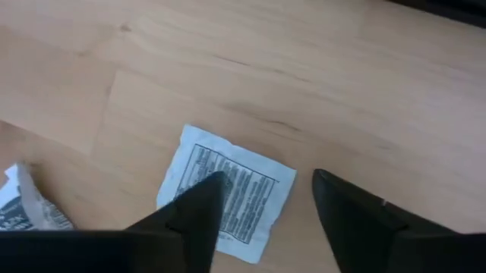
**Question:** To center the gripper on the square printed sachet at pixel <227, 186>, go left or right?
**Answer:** left

